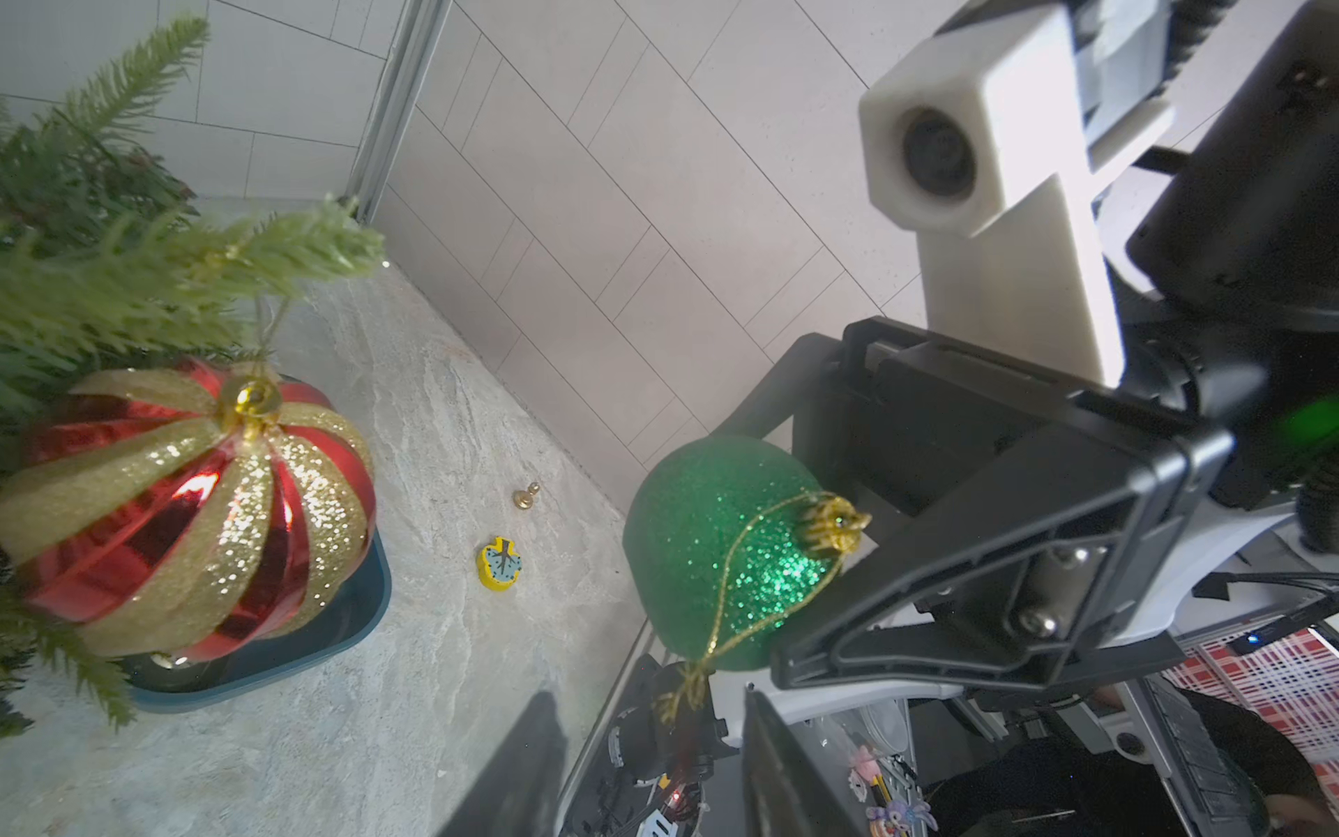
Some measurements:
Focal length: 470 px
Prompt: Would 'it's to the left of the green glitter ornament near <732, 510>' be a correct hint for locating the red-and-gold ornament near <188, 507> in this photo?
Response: Yes

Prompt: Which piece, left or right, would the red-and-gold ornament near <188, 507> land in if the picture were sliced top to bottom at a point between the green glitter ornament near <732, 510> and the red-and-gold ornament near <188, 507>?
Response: Left

